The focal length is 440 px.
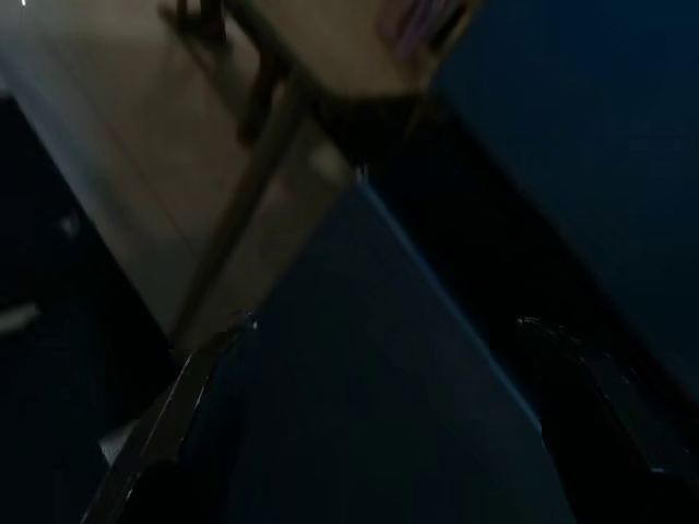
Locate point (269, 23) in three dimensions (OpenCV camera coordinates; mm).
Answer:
(-100, -289, 555)

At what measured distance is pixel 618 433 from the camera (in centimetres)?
7.2

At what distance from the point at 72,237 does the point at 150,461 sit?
1054 millimetres

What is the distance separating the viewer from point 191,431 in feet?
0.237

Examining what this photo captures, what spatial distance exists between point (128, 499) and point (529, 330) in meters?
0.084

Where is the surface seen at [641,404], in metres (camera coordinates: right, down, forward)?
(0.048, 0.025, 0.072)

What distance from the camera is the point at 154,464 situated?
6.5cm

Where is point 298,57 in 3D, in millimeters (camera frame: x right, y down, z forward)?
(-62, -243, 548)

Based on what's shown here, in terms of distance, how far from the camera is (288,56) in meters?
0.550

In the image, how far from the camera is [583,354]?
84 millimetres

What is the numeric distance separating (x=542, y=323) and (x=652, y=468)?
0.041 m

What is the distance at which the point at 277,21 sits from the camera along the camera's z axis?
57.5cm

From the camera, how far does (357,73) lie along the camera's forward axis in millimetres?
617

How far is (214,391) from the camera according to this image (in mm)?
82

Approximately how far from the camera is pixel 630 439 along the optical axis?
0.226ft
